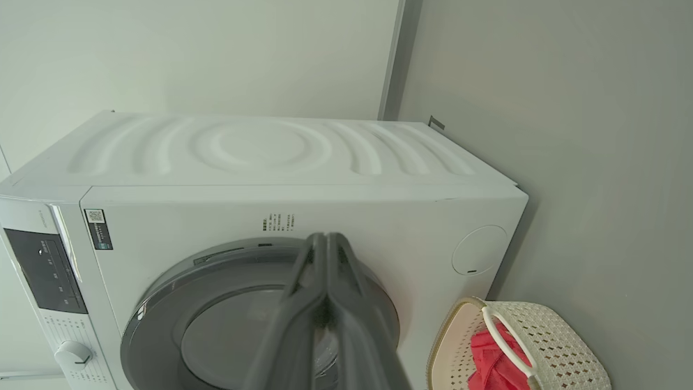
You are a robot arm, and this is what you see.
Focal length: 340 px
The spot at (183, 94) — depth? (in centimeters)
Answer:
96.6 centimeters
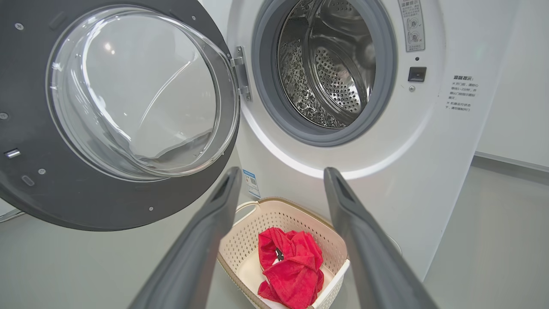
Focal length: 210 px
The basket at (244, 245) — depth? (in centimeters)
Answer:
58.6 centimeters
